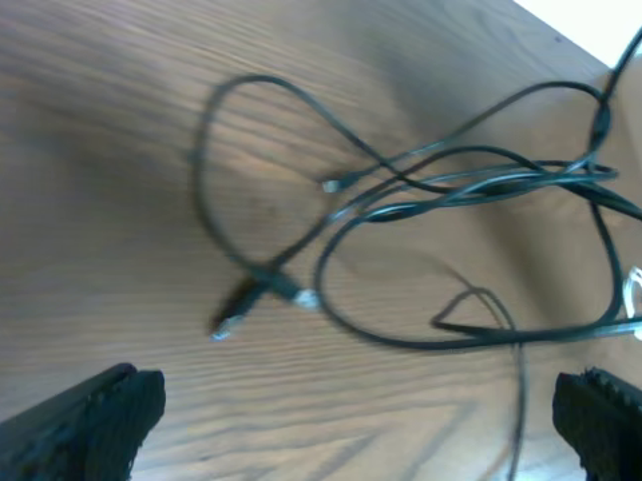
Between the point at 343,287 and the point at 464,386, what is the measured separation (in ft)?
0.475

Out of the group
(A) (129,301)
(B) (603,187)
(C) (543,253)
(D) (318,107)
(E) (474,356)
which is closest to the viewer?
(A) (129,301)

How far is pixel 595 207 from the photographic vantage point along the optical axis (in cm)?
58.8

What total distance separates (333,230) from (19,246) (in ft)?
0.610

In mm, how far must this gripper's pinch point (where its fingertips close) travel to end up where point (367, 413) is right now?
223

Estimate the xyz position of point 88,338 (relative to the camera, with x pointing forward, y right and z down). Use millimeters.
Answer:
(224, -113, 48)

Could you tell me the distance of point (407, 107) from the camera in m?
0.413

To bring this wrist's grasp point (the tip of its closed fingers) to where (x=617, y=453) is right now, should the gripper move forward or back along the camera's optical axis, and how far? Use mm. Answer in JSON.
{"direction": "back", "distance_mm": 20}

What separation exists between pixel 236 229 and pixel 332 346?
0.102 meters

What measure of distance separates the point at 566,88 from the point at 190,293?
675 mm

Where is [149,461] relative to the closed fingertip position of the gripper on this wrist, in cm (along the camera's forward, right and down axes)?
(12.8, -9.3, 7.6)

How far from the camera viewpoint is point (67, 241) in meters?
0.230

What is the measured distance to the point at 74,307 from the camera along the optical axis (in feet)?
0.734

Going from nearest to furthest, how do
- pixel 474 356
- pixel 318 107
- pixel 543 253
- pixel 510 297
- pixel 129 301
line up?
1. pixel 129 301
2. pixel 318 107
3. pixel 474 356
4. pixel 510 297
5. pixel 543 253

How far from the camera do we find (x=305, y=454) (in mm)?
267

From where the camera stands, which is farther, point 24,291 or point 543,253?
point 543,253

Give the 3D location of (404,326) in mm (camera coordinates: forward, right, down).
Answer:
(338, 66, 68)

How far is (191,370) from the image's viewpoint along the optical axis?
24.5 centimetres

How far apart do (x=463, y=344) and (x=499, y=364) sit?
0.056 m

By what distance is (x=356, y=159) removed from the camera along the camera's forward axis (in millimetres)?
358

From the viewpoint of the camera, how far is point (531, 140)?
0.542 metres

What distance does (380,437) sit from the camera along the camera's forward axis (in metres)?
0.299

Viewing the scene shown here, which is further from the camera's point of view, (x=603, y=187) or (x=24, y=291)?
(x=603, y=187)

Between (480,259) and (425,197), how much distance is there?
0.088 meters

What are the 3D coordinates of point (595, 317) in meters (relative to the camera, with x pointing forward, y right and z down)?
(0.516, 0.348, 0.098)

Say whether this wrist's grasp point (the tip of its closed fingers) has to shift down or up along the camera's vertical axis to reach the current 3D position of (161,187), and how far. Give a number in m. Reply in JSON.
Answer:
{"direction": "up", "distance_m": 0.065}
